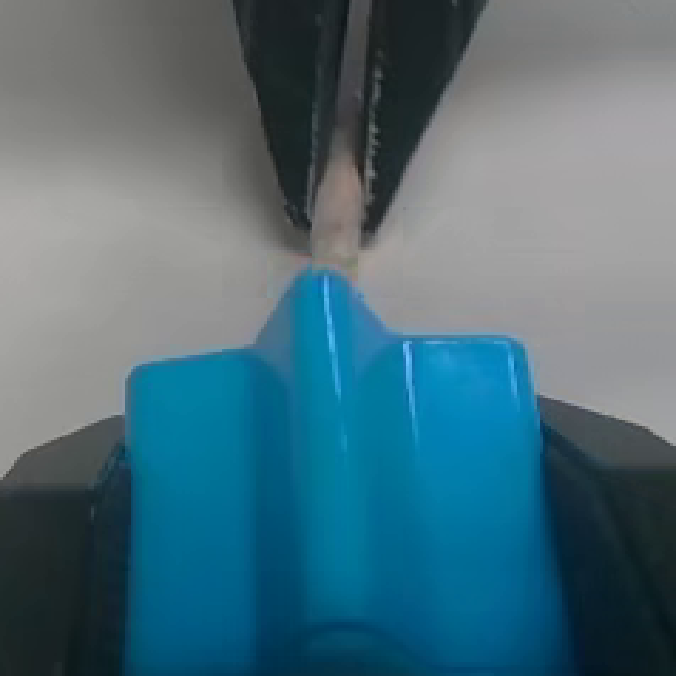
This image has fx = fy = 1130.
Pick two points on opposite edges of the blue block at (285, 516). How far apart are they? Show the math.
True size ≈ 2.9 cm
Edges: (136, 515), (548, 520)
Size in pixels = √((548 - 136)² + (520 - 515)²) = 412 px
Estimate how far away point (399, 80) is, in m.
0.11
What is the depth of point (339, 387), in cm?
7.7
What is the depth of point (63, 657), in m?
0.06
